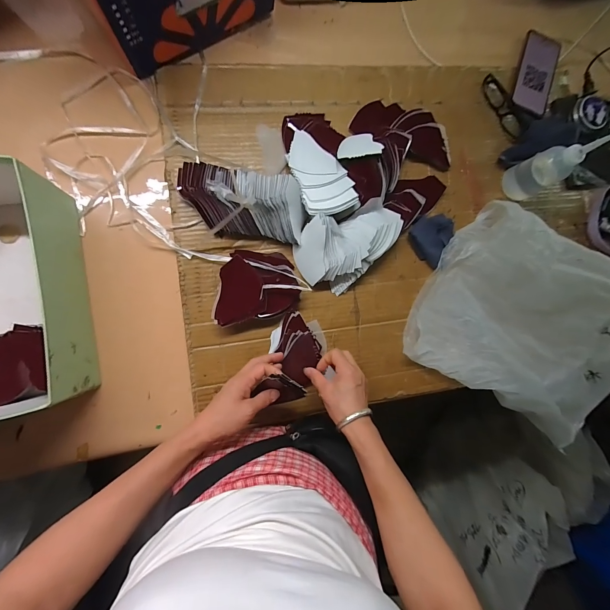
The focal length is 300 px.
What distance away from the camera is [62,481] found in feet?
2.279

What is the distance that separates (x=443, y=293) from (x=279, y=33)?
1.808 ft

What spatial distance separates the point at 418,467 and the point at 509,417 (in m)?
0.461

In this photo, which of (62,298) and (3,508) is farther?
(3,508)

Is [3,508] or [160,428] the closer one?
[160,428]

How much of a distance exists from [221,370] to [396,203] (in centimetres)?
41.2

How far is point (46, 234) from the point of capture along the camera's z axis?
0.364 metres

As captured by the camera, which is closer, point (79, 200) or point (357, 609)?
point (357, 609)

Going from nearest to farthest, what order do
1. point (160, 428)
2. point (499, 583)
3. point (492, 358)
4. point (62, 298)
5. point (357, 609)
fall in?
point (357, 609)
point (62, 298)
point (160, 428)
point (492, 358)
point (499, 583)

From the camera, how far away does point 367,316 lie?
0.527 m

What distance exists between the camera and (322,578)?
0.701ft

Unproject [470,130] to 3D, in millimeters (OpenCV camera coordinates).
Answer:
(318, -337, 569)

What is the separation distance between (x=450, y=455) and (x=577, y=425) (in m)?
0.692

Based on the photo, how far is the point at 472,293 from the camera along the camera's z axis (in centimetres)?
52.9

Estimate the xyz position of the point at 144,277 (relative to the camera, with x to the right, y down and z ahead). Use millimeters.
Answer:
(-259, -44, 476)

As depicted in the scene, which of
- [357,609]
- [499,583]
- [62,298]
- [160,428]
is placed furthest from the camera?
[499,583]

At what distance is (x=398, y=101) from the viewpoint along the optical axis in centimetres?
54.9

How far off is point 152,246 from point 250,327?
20.1cm

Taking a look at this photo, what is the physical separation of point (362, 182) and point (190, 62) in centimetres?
35.2

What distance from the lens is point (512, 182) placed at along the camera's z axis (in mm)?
572

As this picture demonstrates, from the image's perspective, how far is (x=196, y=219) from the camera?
0.482m

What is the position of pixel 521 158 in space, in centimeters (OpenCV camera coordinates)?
(40.2, -27.1, 54.8)

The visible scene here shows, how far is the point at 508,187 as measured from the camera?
0.581 m
